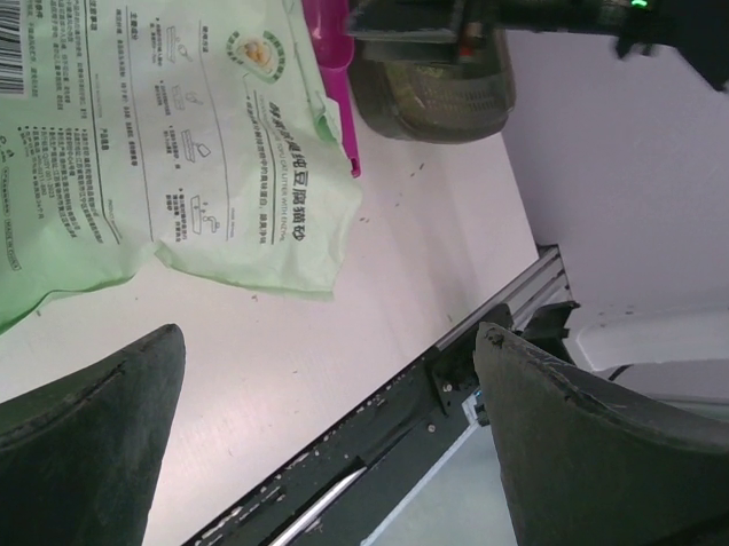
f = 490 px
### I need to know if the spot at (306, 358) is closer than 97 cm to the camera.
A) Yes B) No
A) Yes

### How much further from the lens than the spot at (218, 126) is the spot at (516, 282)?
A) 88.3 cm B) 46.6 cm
B) 46.6 cm

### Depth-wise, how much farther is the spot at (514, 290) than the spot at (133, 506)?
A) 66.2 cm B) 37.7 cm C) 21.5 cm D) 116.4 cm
A) 66.2 cm

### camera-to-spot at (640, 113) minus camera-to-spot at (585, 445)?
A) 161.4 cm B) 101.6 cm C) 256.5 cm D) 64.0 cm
D) 64.0 cm

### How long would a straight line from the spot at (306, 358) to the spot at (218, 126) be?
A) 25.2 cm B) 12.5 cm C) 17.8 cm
A) 25.2 cm

